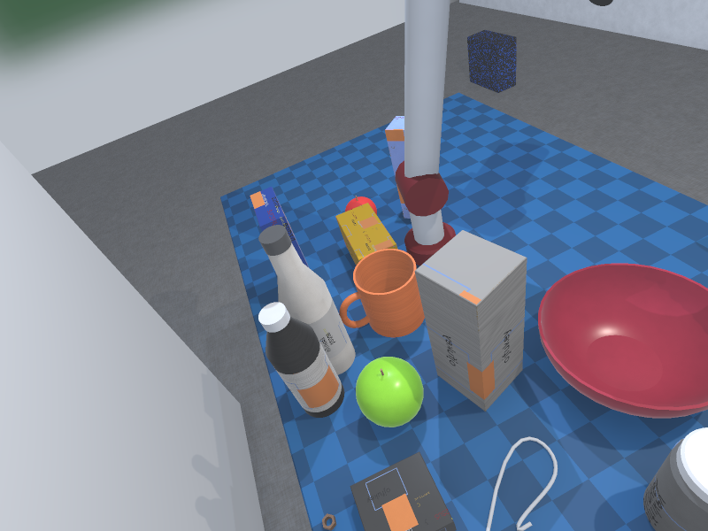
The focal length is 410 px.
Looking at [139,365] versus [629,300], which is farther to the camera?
[139,365]

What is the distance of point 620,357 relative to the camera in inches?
18.52

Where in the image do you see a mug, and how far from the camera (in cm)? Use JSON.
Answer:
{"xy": [390, 306], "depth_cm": 53.0}

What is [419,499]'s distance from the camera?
1.305 ft

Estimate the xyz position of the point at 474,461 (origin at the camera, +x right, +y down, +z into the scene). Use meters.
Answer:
(0.129, 0.209, 0.435)

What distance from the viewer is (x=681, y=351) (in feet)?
1.473

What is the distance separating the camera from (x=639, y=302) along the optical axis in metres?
0.487

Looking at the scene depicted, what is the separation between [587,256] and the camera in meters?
0.592

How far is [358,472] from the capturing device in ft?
1.501

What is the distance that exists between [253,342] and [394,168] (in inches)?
48.49

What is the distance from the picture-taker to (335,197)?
87.6cm

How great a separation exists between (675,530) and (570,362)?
0.178 m

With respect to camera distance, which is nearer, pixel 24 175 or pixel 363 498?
pixel 363 498

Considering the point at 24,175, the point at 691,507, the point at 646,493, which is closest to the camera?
the point at 691,507

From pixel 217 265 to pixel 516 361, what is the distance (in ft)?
6.365

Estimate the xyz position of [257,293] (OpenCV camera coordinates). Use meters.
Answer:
(-0.171, 0.049, 0.719)

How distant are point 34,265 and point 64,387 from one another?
0.231m

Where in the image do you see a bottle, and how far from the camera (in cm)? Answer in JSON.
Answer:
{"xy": [307, 297], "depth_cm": 46.0}

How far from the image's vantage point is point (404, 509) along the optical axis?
395 mm
